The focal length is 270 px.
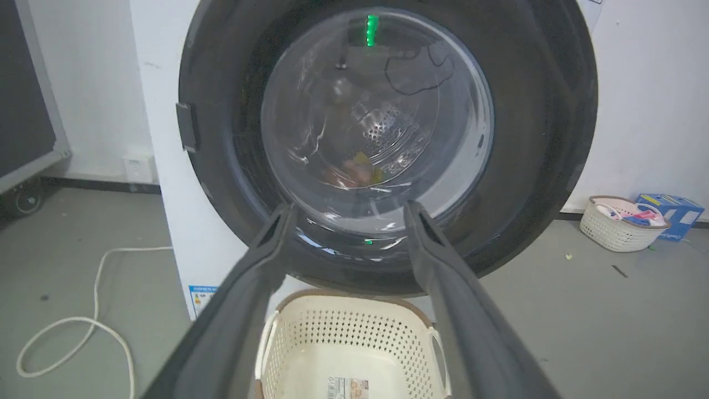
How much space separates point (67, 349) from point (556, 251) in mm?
1491

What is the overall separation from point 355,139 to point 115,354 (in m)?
0.647

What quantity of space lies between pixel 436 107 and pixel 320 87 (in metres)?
0.181

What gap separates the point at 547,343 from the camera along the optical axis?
689 millimetres

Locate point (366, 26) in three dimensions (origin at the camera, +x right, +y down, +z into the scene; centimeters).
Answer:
(1.8, -21.6, 34.6)

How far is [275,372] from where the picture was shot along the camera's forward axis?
0.484 metres

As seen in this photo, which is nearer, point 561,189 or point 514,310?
point 561,189

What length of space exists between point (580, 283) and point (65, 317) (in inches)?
57.88

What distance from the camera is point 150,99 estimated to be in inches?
13.90

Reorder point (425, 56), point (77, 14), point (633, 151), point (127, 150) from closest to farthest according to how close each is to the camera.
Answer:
point (425, 56), point (77, 14), point (127, 150), point (633, 151)

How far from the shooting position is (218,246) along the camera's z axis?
0.485 meters

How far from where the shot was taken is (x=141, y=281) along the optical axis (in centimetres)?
68.2

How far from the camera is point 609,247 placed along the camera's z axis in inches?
43.55

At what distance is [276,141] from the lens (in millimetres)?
418

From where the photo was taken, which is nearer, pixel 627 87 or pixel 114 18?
pixel 114 18

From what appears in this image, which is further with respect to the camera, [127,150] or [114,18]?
[127,150]

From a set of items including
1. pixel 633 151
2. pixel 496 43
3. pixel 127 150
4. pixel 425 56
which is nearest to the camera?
pixel 496 43

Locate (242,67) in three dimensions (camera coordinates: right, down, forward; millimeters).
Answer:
(-140, -160, 339)

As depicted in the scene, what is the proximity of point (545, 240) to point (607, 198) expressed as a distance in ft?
1.428

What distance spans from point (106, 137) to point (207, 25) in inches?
36.16

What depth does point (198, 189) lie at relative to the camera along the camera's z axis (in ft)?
1.390

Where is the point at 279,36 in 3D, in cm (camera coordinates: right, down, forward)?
(-9.2, -19.7, 33.4)

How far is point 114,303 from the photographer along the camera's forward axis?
61.8 cm
